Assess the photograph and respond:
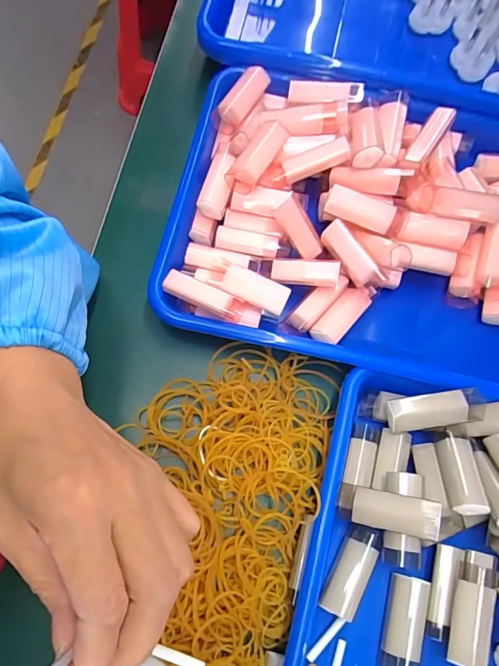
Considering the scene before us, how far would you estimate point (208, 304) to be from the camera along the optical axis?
31.1cm

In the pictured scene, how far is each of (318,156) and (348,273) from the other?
0.092 m

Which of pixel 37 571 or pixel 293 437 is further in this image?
pixel 293 437

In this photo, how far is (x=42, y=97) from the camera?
1529 millimetres

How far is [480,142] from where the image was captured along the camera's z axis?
42.3cm

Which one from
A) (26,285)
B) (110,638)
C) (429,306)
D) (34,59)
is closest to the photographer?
(110,638)

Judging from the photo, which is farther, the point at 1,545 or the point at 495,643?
the point at 495,643

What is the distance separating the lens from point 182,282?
1.036ft

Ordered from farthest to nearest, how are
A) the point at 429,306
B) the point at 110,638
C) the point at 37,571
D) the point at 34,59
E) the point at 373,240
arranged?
the point at 34,59, the point at 429,306, the point at 373,240, the point at 37,571, the point at 110,638

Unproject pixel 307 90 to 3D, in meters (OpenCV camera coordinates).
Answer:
(0.042, -0.188, 0.392)

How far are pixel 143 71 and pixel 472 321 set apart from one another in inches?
48.37

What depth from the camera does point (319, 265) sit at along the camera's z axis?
0.338 meters

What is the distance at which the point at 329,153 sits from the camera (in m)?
0.358

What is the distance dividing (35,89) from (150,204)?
1467 mm

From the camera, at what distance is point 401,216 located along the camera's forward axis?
1.188 feet

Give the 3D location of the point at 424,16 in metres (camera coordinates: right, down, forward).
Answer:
(0.154, -0.279, 0.469)

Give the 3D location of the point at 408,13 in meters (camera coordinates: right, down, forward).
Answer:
(0.143, -0.292, 0.483)

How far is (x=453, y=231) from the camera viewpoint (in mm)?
360

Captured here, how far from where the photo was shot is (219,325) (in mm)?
312

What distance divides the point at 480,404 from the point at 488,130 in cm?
24.2

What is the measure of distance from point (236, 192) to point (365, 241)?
0.106m

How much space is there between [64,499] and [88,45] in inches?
63.56

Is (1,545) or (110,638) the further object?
(1,545)
